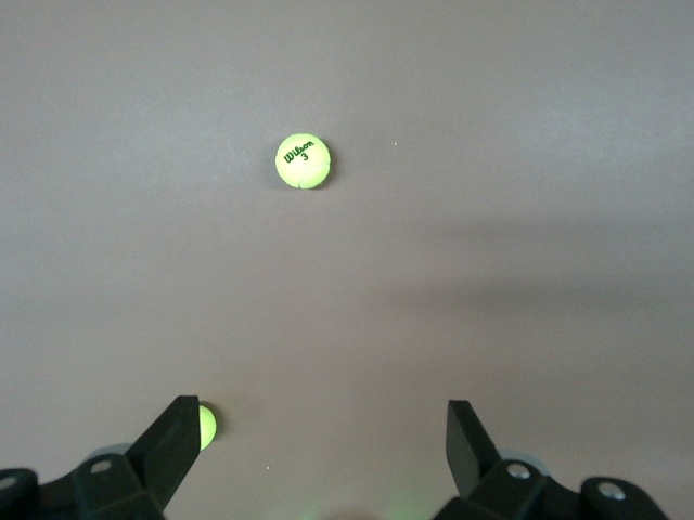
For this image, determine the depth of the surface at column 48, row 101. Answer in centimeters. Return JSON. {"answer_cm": 55.9}
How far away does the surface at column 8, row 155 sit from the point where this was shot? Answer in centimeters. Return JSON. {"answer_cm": 57.4}
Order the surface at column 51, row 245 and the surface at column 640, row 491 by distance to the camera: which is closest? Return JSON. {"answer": "surface at column 640, row 491"}
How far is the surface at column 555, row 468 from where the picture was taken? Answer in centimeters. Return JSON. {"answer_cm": 65.1}
